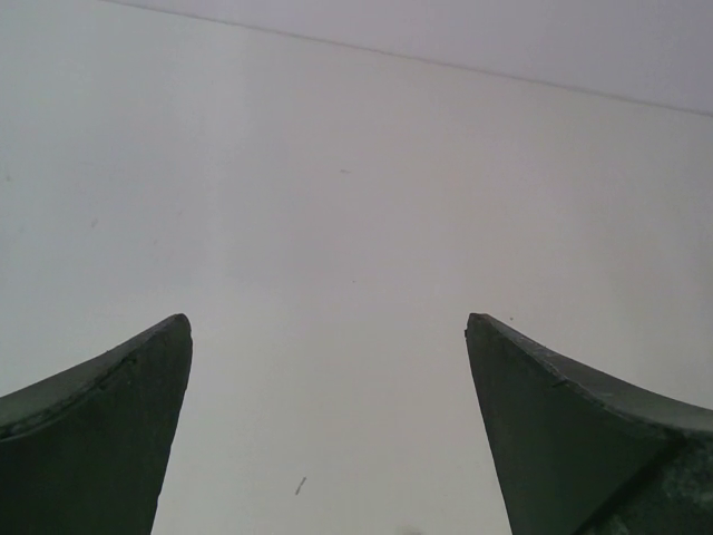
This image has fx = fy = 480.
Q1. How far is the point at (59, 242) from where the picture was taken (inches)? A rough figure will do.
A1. 13 inches

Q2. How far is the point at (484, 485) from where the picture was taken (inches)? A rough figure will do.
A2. 14 inches

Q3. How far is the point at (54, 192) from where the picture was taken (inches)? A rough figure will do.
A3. 14 inches

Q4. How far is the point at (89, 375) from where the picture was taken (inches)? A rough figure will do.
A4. 4 inches

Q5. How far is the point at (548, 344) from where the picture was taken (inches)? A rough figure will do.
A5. 17 inches

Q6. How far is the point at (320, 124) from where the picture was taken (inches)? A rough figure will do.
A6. 19 inches

